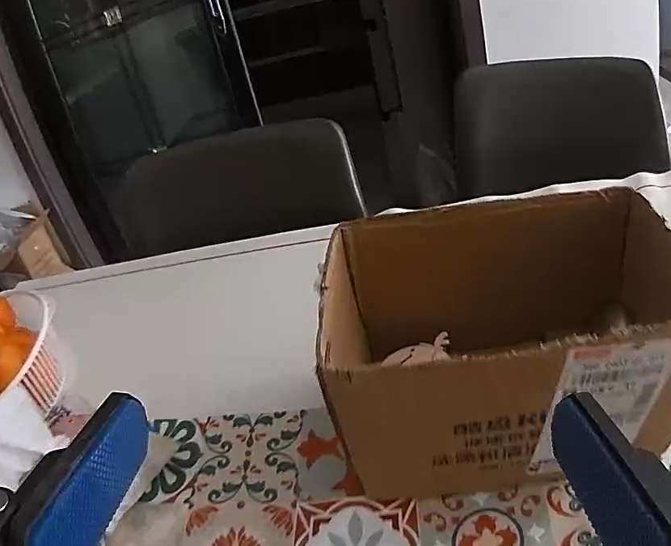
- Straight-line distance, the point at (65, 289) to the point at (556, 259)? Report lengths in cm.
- 68.7 cm
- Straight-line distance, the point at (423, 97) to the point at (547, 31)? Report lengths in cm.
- 50.3 cm
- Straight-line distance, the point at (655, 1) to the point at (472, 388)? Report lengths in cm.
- 155.5 cm
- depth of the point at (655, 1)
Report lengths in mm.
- 1133 mm
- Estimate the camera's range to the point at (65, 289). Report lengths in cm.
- 70.1 cm
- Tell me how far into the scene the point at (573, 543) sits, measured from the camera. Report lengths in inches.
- 11.0 in
